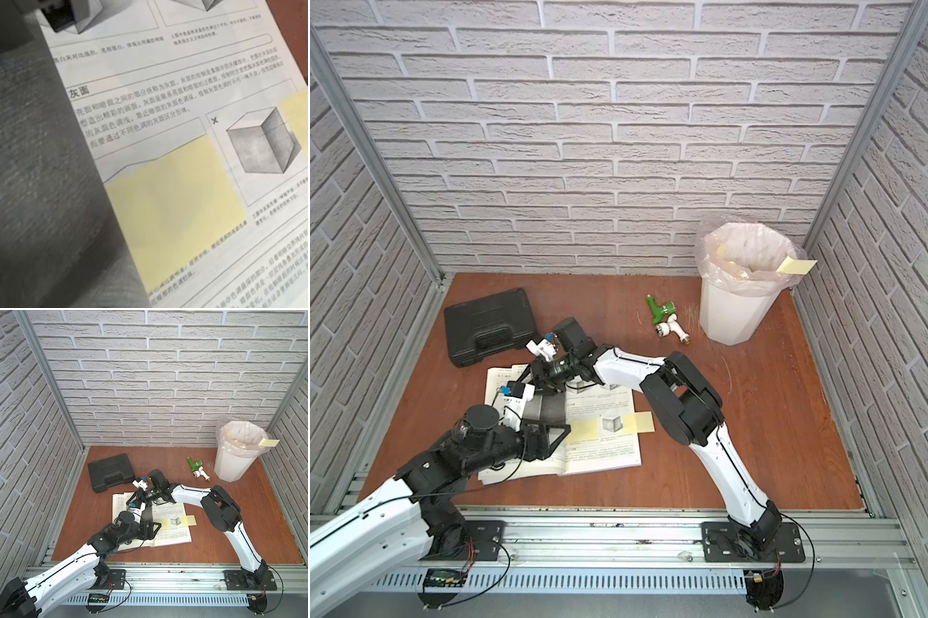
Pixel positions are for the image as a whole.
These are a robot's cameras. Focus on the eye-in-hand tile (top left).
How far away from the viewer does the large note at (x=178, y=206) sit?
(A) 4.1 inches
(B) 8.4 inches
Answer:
B
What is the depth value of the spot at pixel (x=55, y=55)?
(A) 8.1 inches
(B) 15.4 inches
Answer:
A
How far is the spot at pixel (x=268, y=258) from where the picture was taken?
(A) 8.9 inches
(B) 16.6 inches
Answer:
A
